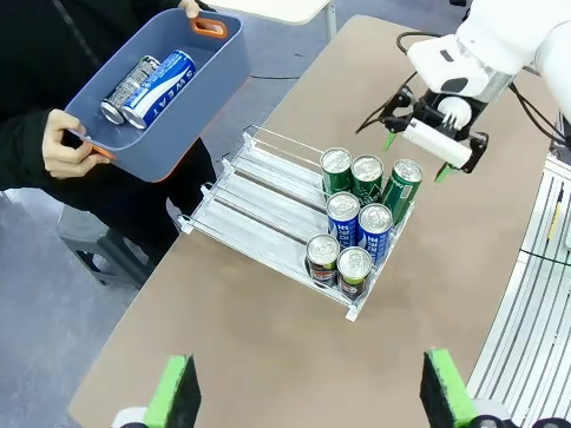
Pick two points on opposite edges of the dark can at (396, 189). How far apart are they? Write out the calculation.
Real span: about 4.8 cm
Endpoints: (386, 186), (413, 196)
Span in pixels = sqrt((413 - 386)^2 + (196 - 186)^2) = 29 px
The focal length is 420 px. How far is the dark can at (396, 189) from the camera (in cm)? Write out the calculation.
Depth = focal length * real span / span in pixels = 420 * 4.8 / 29 = 69.5 cm
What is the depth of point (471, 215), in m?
0.777
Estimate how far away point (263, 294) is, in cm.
74.2
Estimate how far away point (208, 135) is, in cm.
211.0
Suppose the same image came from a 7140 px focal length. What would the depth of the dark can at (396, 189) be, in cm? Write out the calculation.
Depth = focal length * real span / span in pixels = 7140 * 4.8 / 29 = 1181.8 cm
